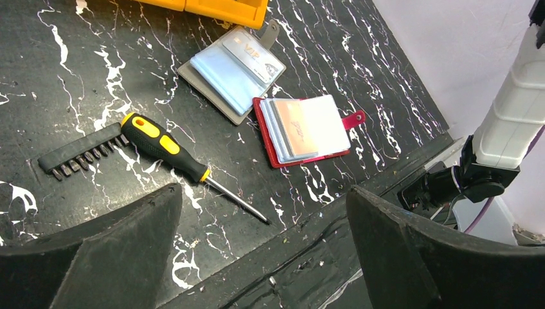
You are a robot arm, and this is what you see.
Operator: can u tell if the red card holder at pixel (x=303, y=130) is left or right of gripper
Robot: Right.
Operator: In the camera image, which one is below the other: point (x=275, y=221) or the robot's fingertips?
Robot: Point (x=275, y=221).
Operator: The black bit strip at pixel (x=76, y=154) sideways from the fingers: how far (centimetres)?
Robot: Left by 17.6 centimetres.
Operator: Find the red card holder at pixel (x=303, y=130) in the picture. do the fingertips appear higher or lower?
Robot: Lower.
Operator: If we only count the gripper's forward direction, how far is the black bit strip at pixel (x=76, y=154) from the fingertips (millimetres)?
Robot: Approx. 84 millimetres.
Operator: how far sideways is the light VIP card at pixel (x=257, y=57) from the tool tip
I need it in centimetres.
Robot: Left by 1.3 centimetres.
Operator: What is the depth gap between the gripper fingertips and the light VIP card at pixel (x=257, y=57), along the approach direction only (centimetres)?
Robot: Approx. 30.5 centimetres.
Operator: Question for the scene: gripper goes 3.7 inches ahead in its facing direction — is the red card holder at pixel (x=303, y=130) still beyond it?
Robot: Yes.
